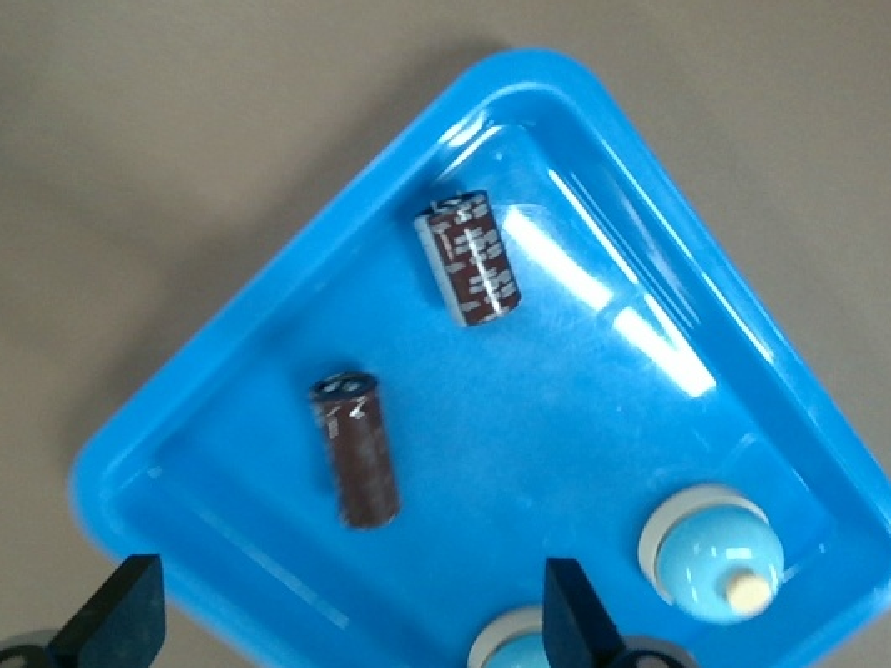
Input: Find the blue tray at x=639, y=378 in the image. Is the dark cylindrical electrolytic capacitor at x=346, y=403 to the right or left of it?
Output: left
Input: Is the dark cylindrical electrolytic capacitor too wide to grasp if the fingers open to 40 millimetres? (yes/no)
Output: No.
